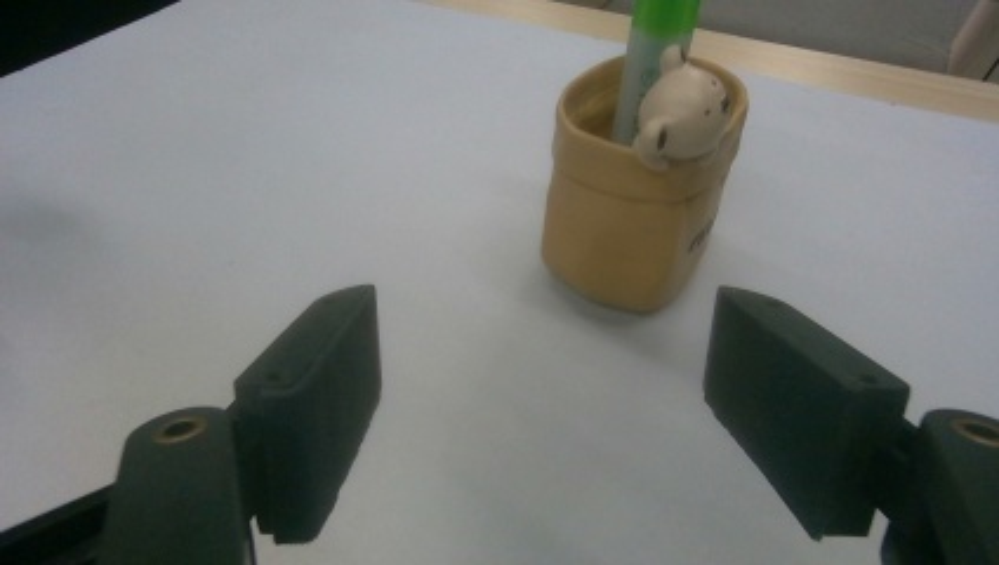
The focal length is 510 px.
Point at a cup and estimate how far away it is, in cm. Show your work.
Position in the image: (630, 213)
Opposite edges: (554, 158), (719, 199)
Apparent size = sqrt((719 - 554)^2 + (199 - 158)^2) = 170 px
Real size: about 6.3 cm
Distance from the camera = focal length * real size / apparent size = 510 * 6.3 / 170 = 18.9 cm
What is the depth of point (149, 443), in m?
0.061
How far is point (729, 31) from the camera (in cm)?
175.3
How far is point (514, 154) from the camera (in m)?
0.301
